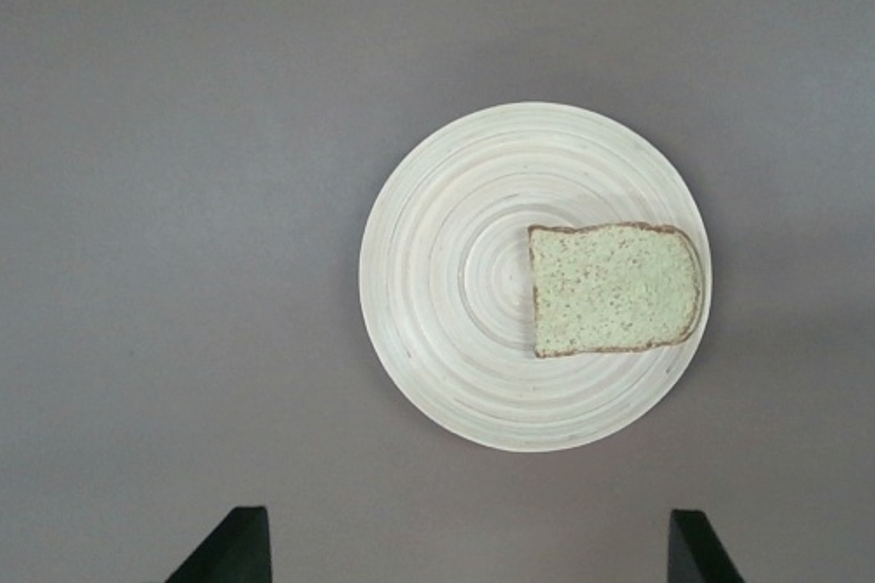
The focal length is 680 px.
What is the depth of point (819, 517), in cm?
63.8
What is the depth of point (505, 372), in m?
0.61
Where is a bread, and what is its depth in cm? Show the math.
Position in the image: (617, 287)
Edge pixels: (533, 291), (701, 282)
Size in pixels = sqrt((701 - 533)^2 + (291 - 282)^2) = 168 px
True size ≈ 14.1 cm
Depth = focal length * true size / size in pixels = 680 * 14.1 / 168 = 57.1 cm
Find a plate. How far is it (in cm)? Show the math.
Position in the image: (446, 285)
Edge pixels: (535, 103), (535, 451)
Size in pixels = 451 - 103 = 348 px
True size ≈ 30.0 cm
Depth = focal length * true size / size in pixels = 680 * 30.0 / 348 = 58.6 cm
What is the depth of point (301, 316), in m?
0.63
